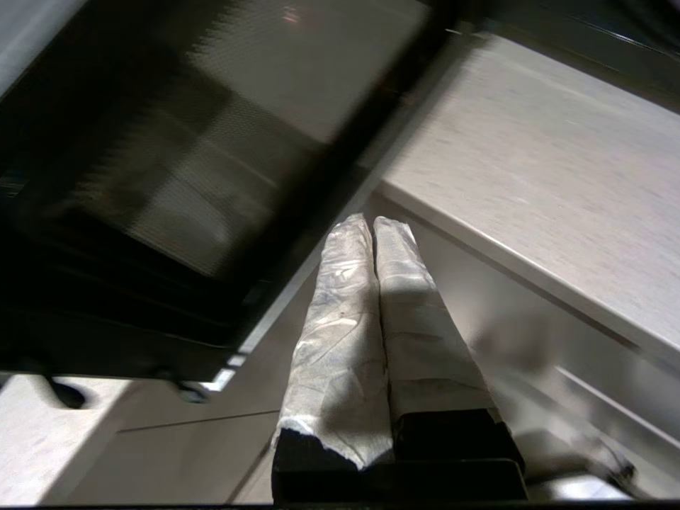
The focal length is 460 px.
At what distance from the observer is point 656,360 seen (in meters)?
0.330

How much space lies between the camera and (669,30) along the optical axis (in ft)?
0.984

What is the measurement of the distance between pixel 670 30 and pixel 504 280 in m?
0.199

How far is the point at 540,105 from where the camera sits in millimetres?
361

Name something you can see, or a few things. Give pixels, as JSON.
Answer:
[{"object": "open door", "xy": [140, 178]}]

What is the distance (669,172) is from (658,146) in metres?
0.021

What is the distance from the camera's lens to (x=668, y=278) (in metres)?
0.317

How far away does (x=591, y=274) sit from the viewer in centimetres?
32.4

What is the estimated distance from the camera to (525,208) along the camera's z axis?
34.4 centimetres

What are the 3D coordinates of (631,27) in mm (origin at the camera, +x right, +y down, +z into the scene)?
(195, -152, 312)

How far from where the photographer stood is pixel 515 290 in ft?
1.267

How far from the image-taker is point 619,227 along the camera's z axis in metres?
0.330

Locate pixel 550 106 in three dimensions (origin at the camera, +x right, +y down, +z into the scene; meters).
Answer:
(0.162, -0.115, 0.360)

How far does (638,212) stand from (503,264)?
9.7 centimetres

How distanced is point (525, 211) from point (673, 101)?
130 millimetres
